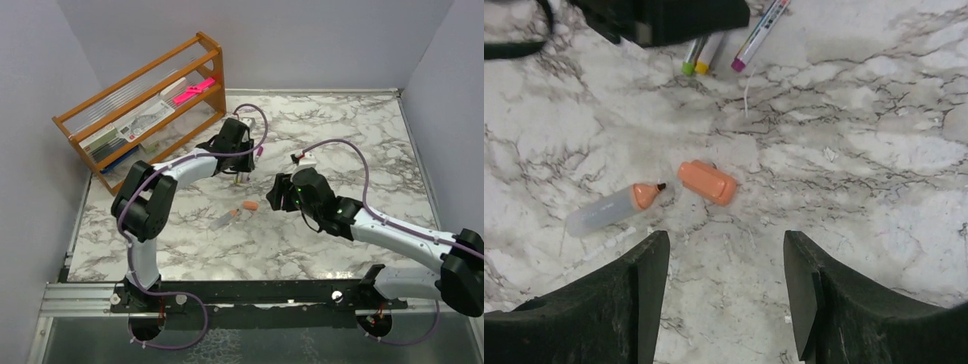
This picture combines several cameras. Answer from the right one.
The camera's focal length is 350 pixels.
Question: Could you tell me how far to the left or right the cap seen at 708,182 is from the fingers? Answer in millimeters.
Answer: Left 18mm.

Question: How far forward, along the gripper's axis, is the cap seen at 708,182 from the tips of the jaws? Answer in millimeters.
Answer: 95mm.

